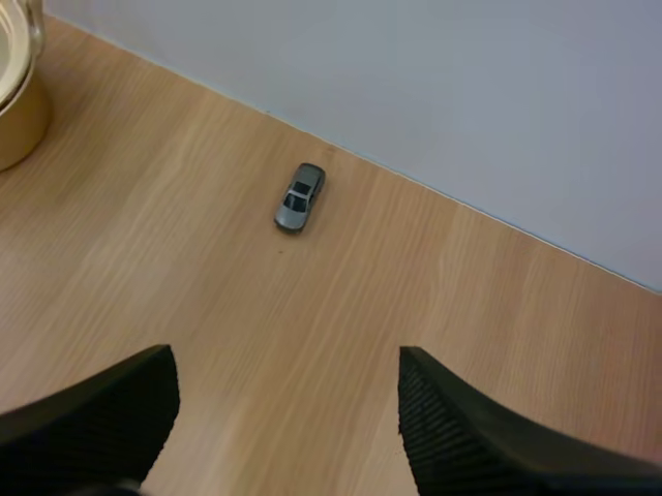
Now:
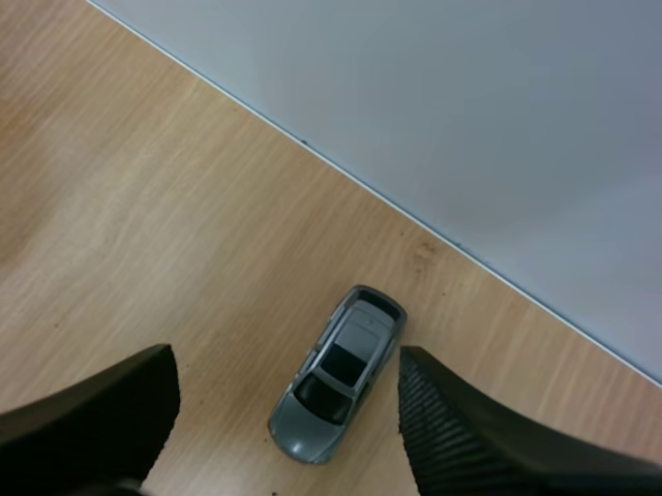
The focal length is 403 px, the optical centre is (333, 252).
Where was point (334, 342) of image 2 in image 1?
[297, 182]
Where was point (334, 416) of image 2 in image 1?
[302, 209]
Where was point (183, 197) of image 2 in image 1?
[217, 143]
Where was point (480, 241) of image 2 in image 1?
[350, 139]
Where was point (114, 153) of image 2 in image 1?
[179, 128]
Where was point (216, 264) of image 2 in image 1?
[238, 168]
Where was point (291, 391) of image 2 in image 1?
[282, 204]
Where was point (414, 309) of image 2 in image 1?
[329, 175]
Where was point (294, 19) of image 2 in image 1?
[262, 58]
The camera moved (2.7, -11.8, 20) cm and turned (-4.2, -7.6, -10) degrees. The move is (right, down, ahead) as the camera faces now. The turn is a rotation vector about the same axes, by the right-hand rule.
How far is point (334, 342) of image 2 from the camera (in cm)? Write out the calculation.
In image 1: (297, 182)
Lens distortion: small
With the camera's turn undone = (297, 182) rotated by (4.2, 7.6, 10) degrees = (366, 151)
Disparity in y = 151 − 342 = -191 px
Pixels from centre = 151 − 252 = -101 px
Depth = (focal length × move down − pixels from centre × move ahead) ÷ disparity = (403 × (-11.8) − (-101) × 20) ÷ (-191) = (-4755.4 − (-2020)) ÷ (-191) = -2735.4 ÷ (-191) = 14.3 cm
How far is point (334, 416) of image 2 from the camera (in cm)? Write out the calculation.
In image 1: (302, 209)
Lens distortion: small
With the camera's turn undone = (302, 209) rotated by (4.2, 7.6, 10) degrees = (366, 179)
Disparity in y = 179 − 416 = -237 px
Pixels from centre = 179 − 252 = -73 px
Depth = (focal length × move down − pixels from centre × move ahead) ÷ disparity = (403 × (-11.8) − (-73) × 20) ÷ (-237) = (-4755.4 − (-1460)) ÷ (-237) = -3295.4 ÷ (-237) = 13.9 cm
